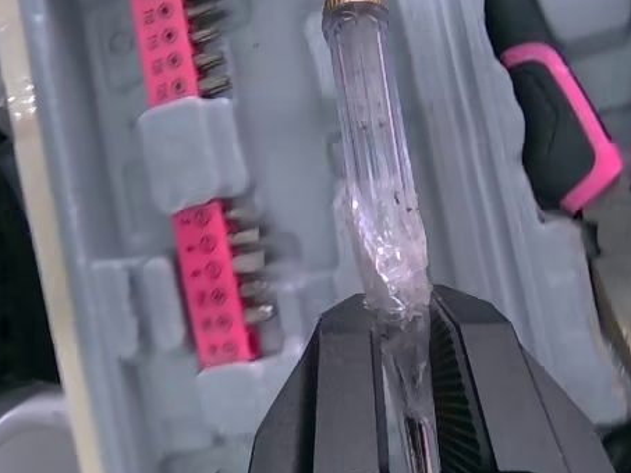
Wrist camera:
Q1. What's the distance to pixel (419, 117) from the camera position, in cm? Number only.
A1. 14.7

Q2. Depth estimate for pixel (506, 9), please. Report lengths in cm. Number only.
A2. 14.3

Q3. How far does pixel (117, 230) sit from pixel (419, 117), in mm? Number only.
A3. 99

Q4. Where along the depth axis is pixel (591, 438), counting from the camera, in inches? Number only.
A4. 2.4

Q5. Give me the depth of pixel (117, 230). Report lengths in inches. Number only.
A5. 6.9

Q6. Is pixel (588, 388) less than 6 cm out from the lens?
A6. No

